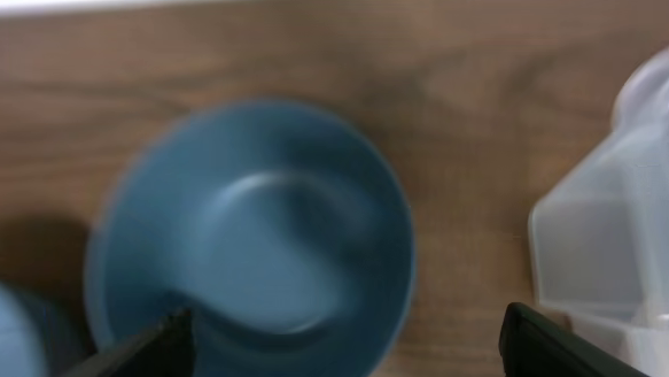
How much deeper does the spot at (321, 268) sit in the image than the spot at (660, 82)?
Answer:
approximately 12.4 cm
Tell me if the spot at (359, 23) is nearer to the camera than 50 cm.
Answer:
yes
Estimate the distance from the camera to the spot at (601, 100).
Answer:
approximately 26.5 cm
